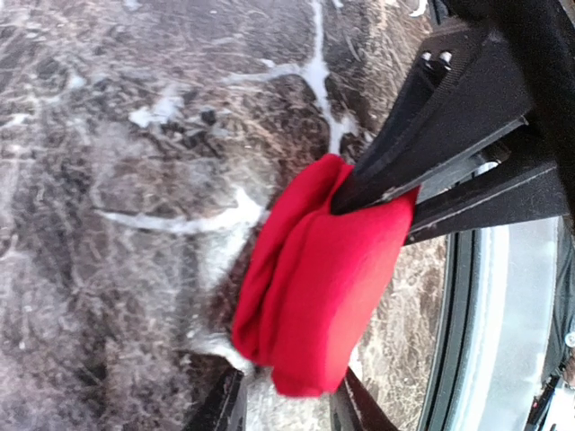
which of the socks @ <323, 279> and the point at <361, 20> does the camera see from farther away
the point at <361, 20>
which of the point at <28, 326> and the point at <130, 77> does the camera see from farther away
the point at <130, 77>
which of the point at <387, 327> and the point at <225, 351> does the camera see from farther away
the point at <387, 327>
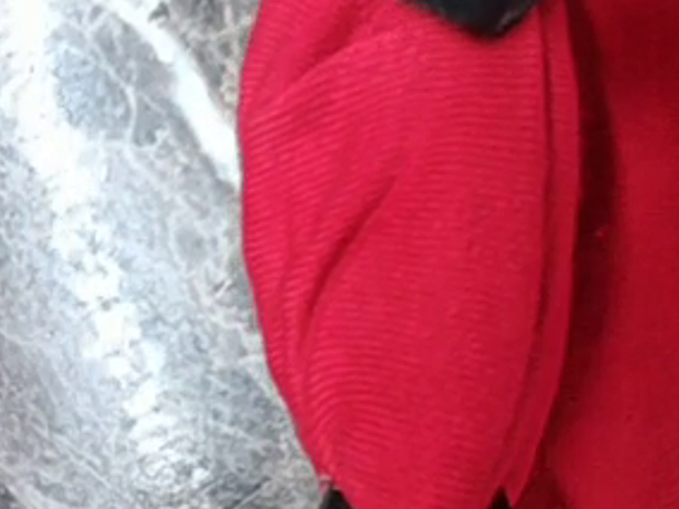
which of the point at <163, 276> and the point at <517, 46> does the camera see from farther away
the point at <163, 276>
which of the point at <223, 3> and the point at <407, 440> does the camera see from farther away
the point at <223, 3>
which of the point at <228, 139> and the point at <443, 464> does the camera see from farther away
the point at <228, 139>
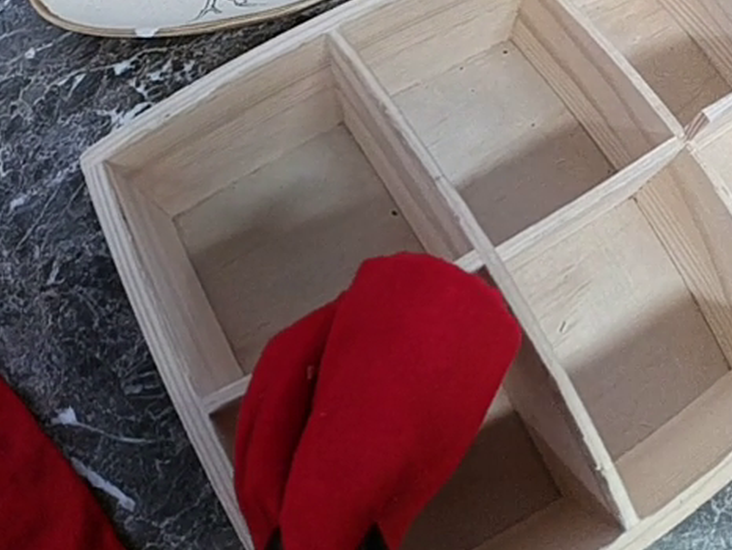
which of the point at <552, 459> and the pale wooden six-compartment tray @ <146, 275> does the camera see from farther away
the point at <552, 459>
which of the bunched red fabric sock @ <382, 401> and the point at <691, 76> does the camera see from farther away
the point at <691, 76>
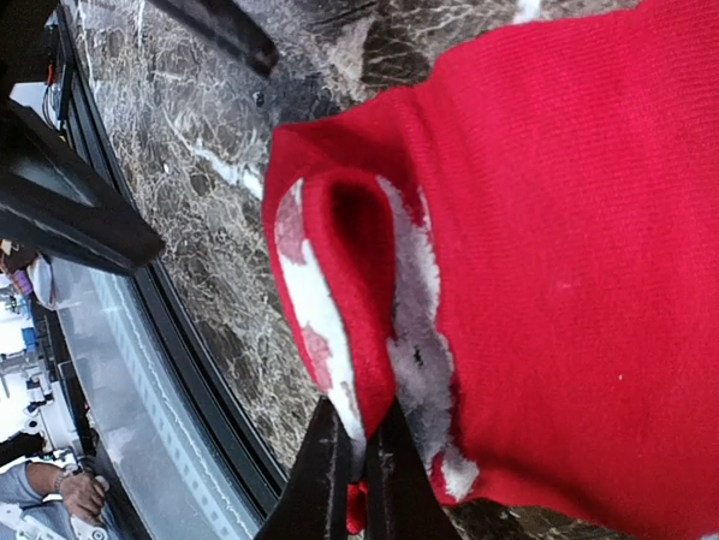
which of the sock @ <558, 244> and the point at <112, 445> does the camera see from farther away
the point at <112, 445>
